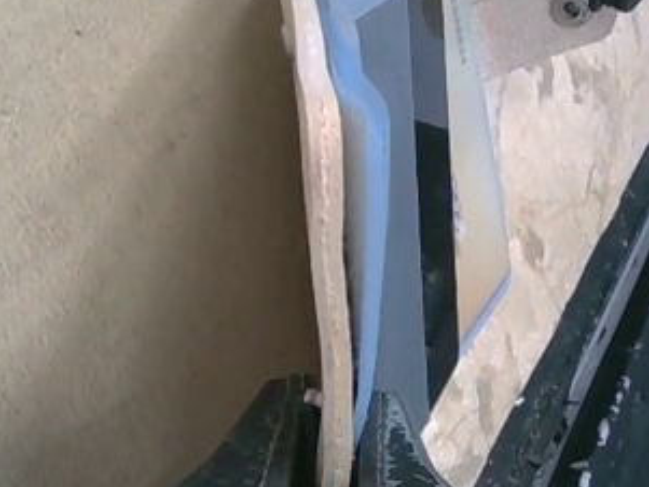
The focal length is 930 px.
Question: For this image, determine the depth of the surface at (x=18, y=160).
Options: 51.6 cm | 27.5 cm | 14.7 cm | 96.5 cm
Answer: 14.7 cm

Question: How far does the camera sit from the surface at (x=67, y=65)?
Options: 45.3 cm | 26.7 cm | 9.3 cm | 15.8 cm
Answer: 15.8 cm

Question: What's the range from the camera to the surface at (x=335, y=468)?
Options: 11.4 cm | 7.1 cm | 4.4 cm
Answer: 11.4 cm

Question: Which of the surface at (x=352, y=315) and the surface at (x=634, y=319) is at the front, depth-wise?
Options: the surface at (x=634, y=319) | the surface at (x=352, y=315)
Answer: the surface at (x=352, y=315)

